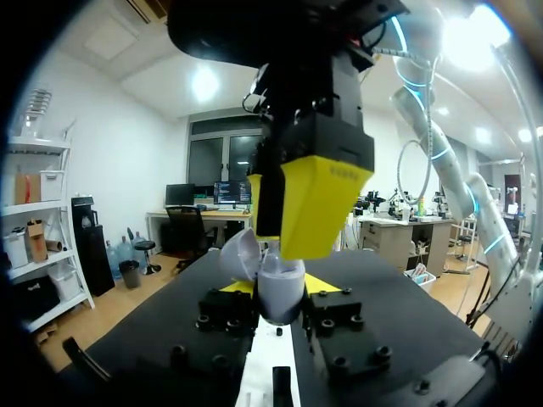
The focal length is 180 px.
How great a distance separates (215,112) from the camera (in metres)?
2.883

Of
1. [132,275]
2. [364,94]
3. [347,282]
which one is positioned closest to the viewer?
[347,282]

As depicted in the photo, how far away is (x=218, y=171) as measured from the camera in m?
3.123

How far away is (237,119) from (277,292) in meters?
3.469

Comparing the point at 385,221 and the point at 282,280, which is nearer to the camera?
the point at 282,280

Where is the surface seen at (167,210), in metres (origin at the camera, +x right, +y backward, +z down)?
(-1.238, -1.700, 0.037)

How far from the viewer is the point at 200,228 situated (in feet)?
5.824

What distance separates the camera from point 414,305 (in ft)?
0.857

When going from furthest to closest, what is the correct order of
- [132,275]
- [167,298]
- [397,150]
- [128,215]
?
1. [397,150]
2. [128,215]
3. [132,275]
4. [167,298]

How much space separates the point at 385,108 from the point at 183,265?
4044 millimetres

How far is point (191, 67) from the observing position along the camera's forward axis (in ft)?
4.589

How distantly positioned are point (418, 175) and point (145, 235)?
15.418 feet

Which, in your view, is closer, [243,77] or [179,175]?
[243,77]

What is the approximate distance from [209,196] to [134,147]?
1.664 metres

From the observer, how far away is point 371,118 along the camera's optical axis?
258.4cm

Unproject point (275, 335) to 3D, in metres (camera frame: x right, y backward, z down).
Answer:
(-0.007, -0.240, 0.211)

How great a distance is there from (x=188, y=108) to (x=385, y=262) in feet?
11.155

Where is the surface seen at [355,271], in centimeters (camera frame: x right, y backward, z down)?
(23.1, -48.6, 19.7)

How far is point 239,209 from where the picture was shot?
8.232 ft

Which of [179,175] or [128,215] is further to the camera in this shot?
[179,175]

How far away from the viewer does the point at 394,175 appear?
103.52 inches

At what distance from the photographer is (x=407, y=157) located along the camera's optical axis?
2.492 meters

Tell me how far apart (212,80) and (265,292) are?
259.0 centimetres
